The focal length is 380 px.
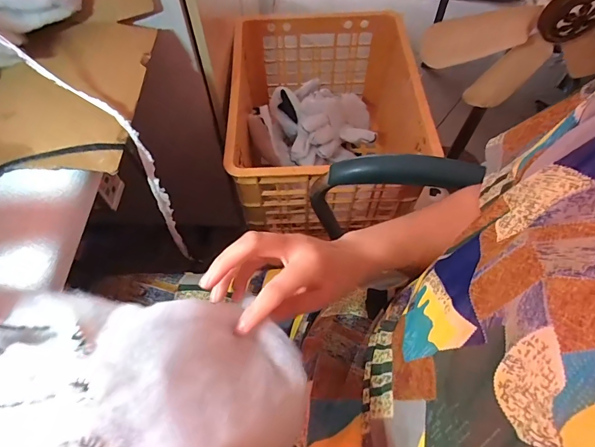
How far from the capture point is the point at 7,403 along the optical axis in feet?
0.643

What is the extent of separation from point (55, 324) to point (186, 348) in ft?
0.257

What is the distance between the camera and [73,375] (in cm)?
20.8

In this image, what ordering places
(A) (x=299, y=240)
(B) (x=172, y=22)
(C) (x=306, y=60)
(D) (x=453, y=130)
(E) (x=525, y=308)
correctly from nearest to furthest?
1. (E) (x=525, y=308)
2. (A) (x=299, y=240)
3. (B) (x=172, y=22)
4. (C) (x=306, y=60)
5. (D) (x=453, y=130)

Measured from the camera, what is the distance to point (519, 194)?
0.926 ft

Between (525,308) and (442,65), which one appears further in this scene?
(442,65)

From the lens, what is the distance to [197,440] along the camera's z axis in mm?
214

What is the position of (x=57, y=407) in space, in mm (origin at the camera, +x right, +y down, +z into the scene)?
(-124, 95, 197)

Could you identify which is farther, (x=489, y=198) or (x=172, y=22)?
(x=172, y=22)

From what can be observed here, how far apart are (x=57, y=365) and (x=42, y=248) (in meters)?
0.187

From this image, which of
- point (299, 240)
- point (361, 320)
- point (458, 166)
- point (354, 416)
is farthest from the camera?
point (458, 166)

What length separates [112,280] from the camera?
19.39 inches

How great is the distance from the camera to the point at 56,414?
0.637 ft

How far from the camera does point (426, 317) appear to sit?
317 mm

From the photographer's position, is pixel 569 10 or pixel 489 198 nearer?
pixel 489 198

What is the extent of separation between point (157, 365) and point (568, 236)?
0.849ft

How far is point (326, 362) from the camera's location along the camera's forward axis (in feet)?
1.265

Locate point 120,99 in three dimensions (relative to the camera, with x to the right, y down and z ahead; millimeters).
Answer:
(-209, -147, 441)

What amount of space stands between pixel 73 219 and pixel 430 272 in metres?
0.349

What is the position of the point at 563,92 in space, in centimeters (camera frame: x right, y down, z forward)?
(97.1, -48.0, 138.8)

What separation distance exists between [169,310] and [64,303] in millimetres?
63

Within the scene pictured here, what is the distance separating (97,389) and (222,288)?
4.80 inches

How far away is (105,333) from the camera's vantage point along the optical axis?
23.0cm
